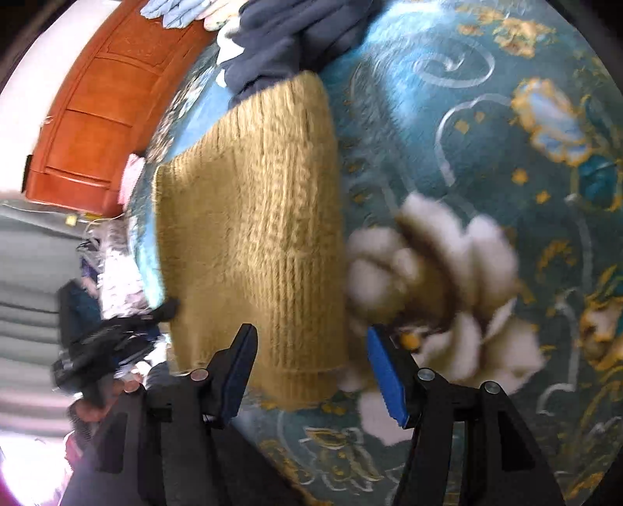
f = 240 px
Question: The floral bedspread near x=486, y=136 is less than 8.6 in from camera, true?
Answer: yes

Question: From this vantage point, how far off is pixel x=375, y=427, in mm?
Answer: 137

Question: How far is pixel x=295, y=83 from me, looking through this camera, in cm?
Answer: 14.3

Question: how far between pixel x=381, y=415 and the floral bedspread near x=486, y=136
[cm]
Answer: 20.7

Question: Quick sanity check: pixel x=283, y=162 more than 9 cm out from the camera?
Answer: yes

